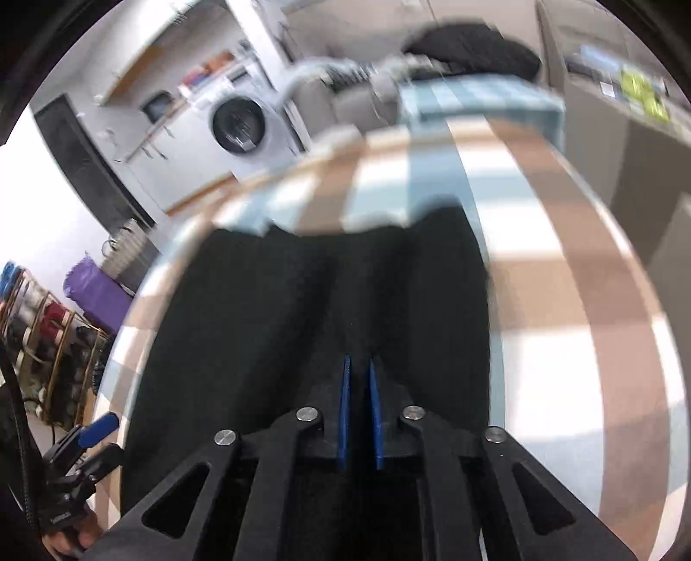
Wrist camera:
The z-distance from the camera to point (500, 410) is 14.1 cm.
Of point (229, 143) and point (455, 229), the more remote from the camera is point (229, 143).
Depth-wise, of point (259, 90) and point (147, 319), the nearer is point (147, 319).
Seen from the camera, point (546, 346) lies at a depth of 15.5 cm.
The direct distance between point (259, 90) and point (229, 143) works out to 55.0 cm.
Measured point to point, point (147, 319) and point (500, 410) are 52.7 cm apart.
